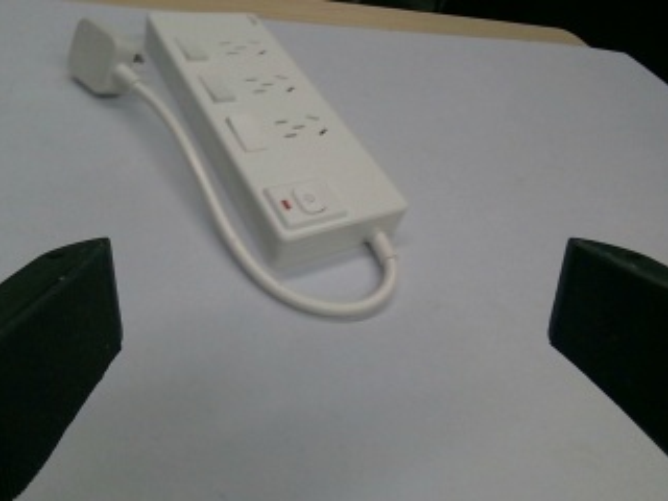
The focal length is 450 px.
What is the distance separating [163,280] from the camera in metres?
0.211

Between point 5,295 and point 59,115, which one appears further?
point 59,115

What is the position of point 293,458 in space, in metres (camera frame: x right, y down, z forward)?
(-0.017, 0.084, 0.181)

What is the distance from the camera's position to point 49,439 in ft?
0.213

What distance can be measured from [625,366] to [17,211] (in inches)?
9.52

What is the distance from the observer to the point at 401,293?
9.93 inches

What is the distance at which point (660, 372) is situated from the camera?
0.247 ft

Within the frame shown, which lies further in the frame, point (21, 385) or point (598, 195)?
point (598, 195)

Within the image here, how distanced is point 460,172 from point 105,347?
304mm

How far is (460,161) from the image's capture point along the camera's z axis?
1.151 feet

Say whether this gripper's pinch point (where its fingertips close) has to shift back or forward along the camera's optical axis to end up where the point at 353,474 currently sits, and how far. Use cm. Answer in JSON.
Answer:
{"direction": "forward", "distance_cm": 7.3}

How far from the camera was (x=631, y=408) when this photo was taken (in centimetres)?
8.0

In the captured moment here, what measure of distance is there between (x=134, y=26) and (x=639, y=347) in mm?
375

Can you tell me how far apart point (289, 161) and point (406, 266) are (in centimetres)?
9.0

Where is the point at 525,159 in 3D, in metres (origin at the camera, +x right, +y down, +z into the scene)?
(0.156, -0.075, 0.382)

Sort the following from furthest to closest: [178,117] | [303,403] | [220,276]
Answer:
[178,117] > [220,276] > [303,403]

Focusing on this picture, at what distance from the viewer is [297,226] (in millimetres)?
225

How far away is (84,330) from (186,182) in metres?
0.192

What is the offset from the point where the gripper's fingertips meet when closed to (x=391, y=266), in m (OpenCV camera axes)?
(0.028, 0.006, 0.137)

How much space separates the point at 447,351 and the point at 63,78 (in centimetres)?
28.3

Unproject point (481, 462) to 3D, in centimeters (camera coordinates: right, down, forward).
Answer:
(6.6, 9.5, 20.6)

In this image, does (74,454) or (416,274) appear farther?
(416,274)

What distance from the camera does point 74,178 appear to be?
0.754ft

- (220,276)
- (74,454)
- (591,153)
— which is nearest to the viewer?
(74,454)

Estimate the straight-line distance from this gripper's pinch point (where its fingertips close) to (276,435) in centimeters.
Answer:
10.6

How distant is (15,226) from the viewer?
0.203m

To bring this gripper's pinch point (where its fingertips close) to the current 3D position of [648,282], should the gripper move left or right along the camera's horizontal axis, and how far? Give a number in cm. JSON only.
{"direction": "right", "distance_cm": 4.8}
